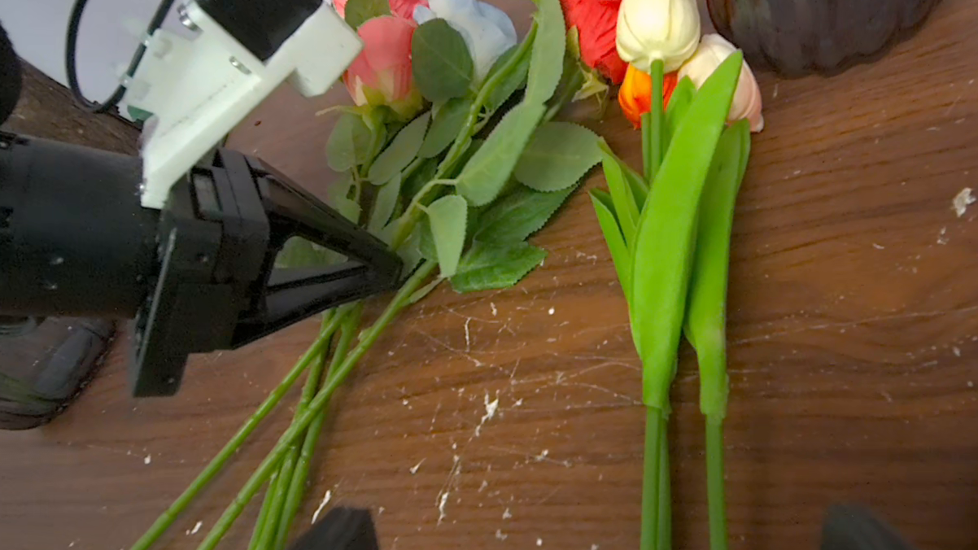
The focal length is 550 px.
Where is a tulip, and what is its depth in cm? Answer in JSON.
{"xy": [659, 13], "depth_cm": 21.9}
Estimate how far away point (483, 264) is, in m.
0.270
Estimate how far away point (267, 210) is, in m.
0.219
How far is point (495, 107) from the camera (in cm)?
30.3
